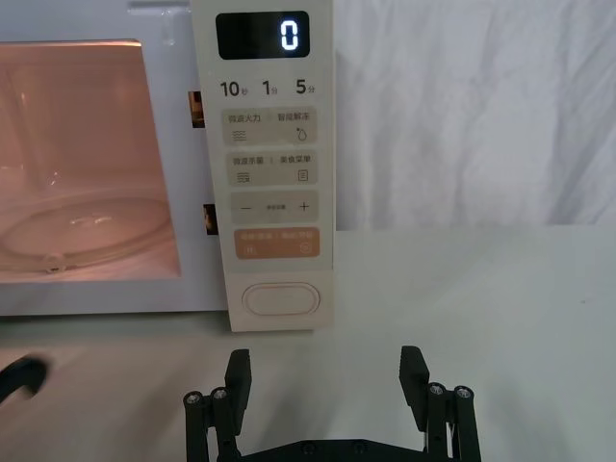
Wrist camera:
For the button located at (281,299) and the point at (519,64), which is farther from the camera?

My answer is the point at (519,64).

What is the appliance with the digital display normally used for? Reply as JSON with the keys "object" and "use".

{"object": "microwave oven", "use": "heating, cooking or defrosting food"}

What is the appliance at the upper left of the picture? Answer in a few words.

A microwave oven

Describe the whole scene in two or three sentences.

A white microwave with a lit, orange-tinted interior and a cream control panel stands on a pale surface, its display showing 0. Behind it to the right hangs a wrinkled white cloth. The two black fingers of an open gripper reach in from the bottom, and a blurry dark object pokes in at the lower left.

